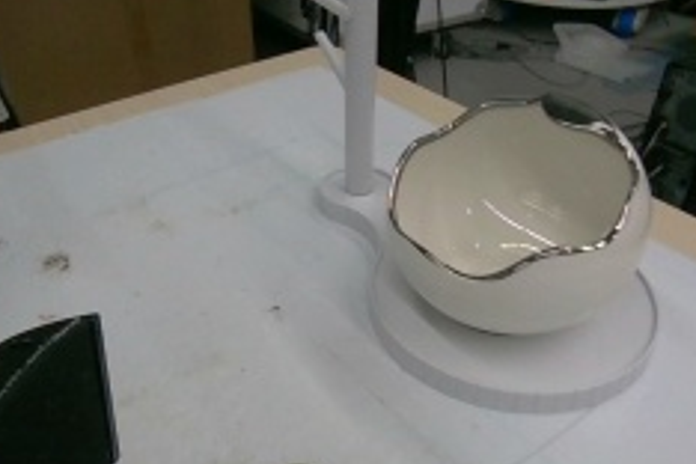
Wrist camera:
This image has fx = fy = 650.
1. I'd like to know the width of the round white egg-shaped bowl near (522, 185). I need it in centimeters.
12.5 cm
